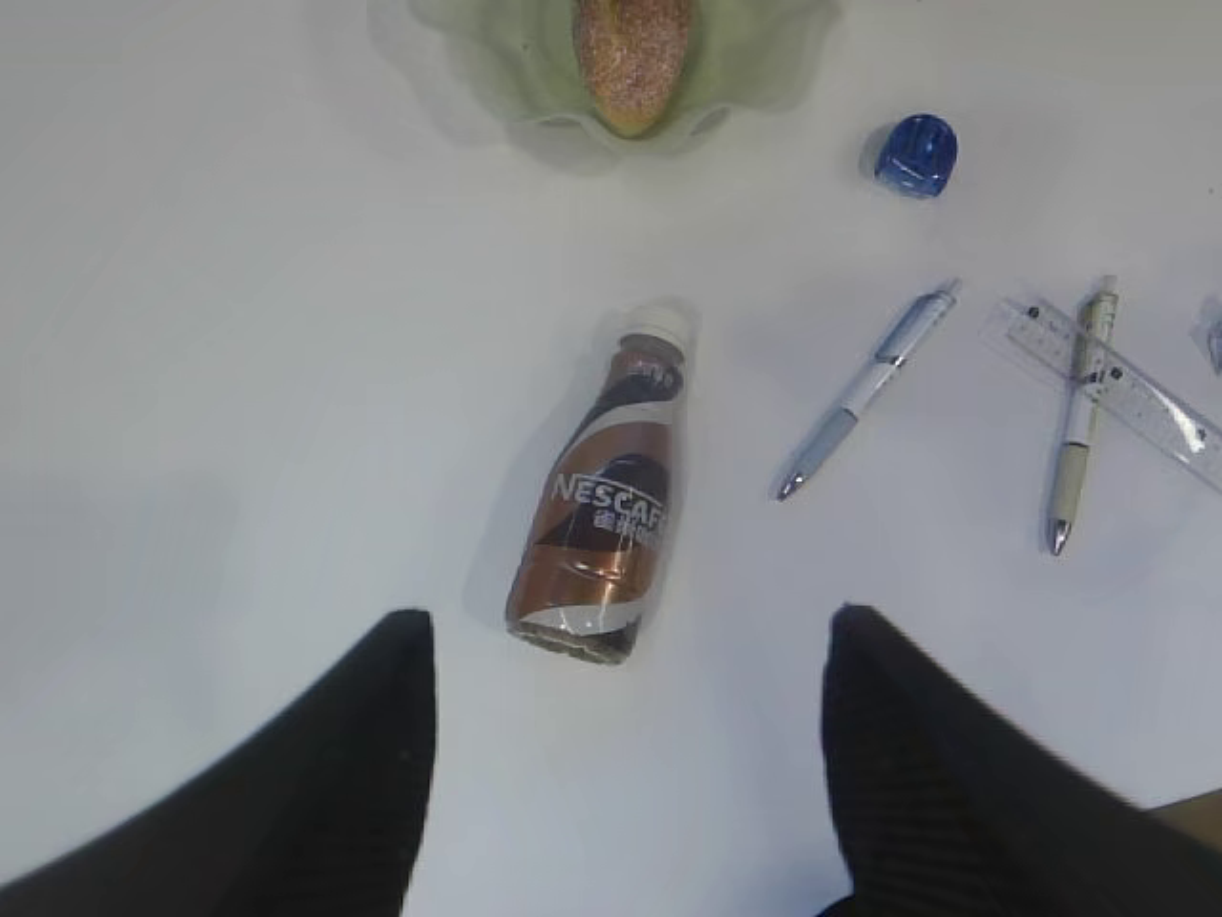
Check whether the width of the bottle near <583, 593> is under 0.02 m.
nope
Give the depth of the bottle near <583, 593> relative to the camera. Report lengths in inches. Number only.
15.1
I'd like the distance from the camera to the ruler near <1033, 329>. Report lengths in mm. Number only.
478
